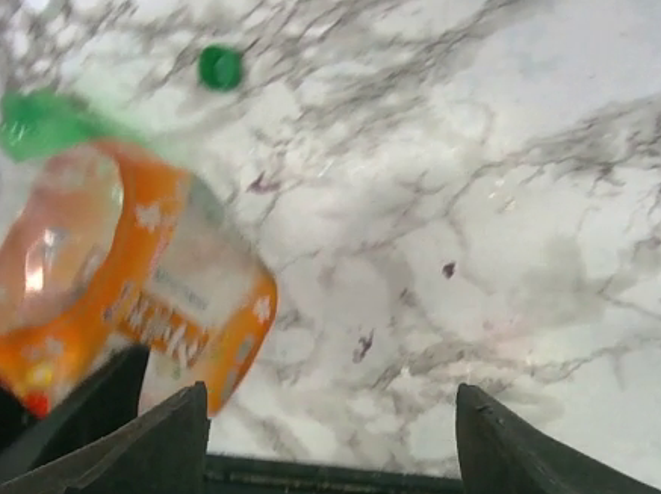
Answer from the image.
Which side of the marble seen at x=534, y=180 would I tap, right or left as seen in the image, to move it farther from the dark green cap seen at x=221, y=64? left
If the wrist turned the camera away from the marble seen at x=534, y=180, would it be turning right or left? left
Say someone nudges the dark green cap seen at x=221, y=64 straight away from the middle of the picture. Would it slide left or right? left
